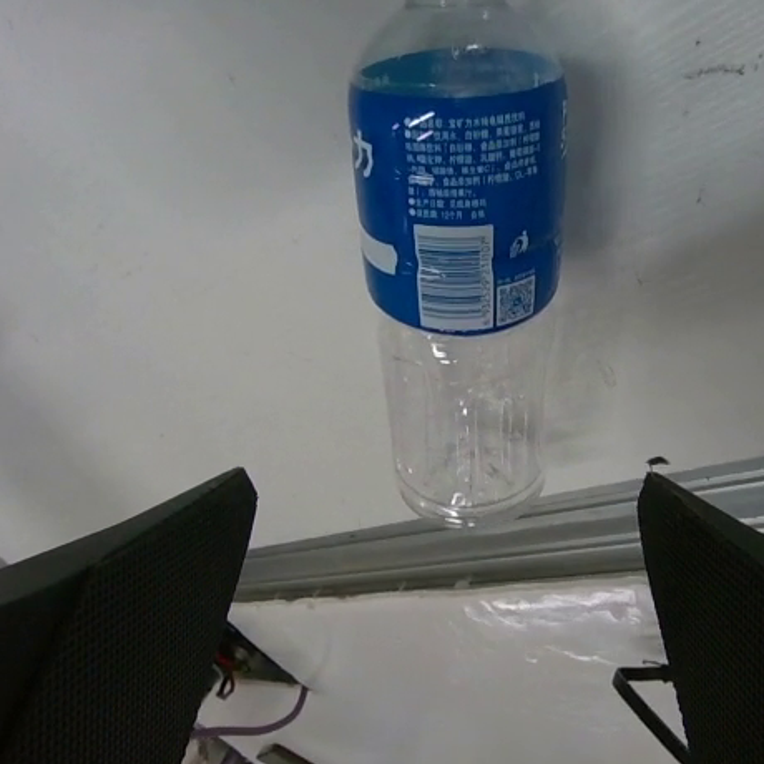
Question: How far does the arm still need to advance before the fingertips are even with the labelled bottle at (459, 98)?
1) 75mm
2) 160mm
Answer: 1

Question: How far apart sideways are the gripper tips and the labelled bottle at (459, 98), and in what direction?
Answer: Right: 3mm

